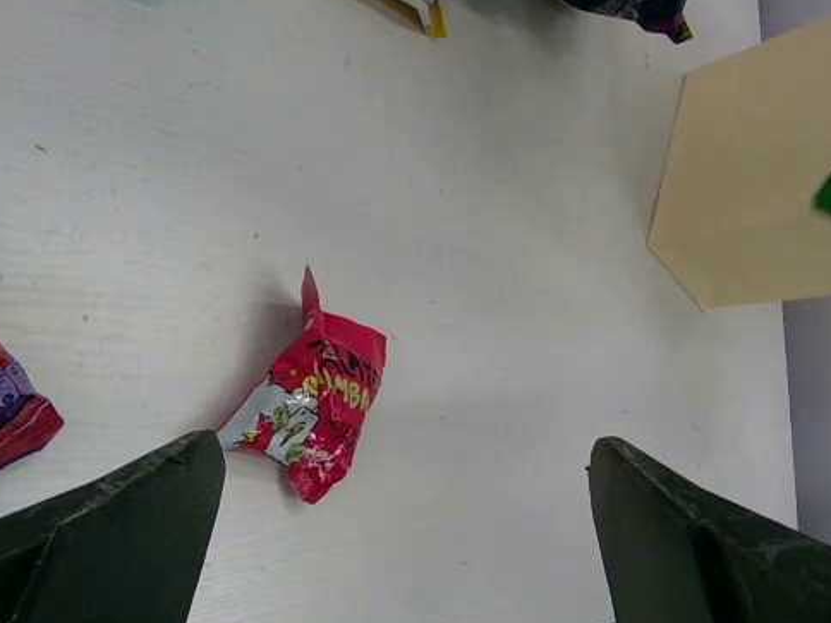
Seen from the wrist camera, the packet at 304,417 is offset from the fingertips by 0.050 m to the left.
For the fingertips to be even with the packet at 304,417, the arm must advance 0.095 m.
